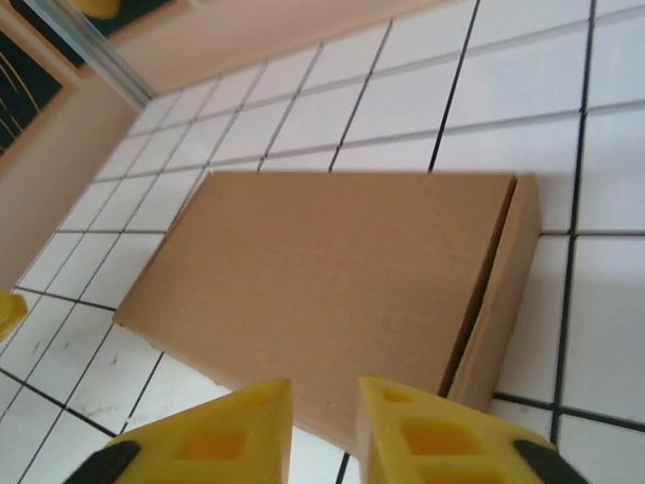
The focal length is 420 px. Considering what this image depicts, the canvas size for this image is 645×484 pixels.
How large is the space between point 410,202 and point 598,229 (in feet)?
0.347

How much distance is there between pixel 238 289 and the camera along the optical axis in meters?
0.279

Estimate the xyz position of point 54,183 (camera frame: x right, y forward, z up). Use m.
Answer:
(-0.457, 0.702, 0.099)

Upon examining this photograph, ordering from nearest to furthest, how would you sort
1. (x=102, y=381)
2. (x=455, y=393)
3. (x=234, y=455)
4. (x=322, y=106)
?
(x=234, y=455), (x=455, y=393), (x=102, y=381), (x=322, y=106)

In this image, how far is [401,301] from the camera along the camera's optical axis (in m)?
0.213

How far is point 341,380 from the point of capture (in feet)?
0.671

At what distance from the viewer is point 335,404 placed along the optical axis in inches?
7.84

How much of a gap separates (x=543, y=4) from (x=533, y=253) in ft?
0.845

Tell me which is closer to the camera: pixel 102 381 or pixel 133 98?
pixel 102 381

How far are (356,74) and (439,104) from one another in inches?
5.21

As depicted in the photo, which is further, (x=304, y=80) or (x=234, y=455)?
(x=304, y=80)

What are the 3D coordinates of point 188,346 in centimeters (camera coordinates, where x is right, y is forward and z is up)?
(-8.8, 27.3, -6.8)

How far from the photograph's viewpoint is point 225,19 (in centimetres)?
62.0

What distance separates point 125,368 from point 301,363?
23.3 centimetres

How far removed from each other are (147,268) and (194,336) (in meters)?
0.107

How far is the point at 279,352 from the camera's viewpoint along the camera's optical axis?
23.3cm

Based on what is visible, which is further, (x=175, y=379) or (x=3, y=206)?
(x=3, y=206)

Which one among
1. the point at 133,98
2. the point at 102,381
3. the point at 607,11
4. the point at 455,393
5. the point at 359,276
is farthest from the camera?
the point at 133,98

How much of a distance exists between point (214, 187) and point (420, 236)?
8.32 inches

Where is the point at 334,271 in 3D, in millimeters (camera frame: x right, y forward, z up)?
(7, 246, -17)

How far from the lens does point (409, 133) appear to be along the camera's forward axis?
0.363 meters

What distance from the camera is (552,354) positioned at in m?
0.214

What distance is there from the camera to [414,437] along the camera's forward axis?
0.232ft
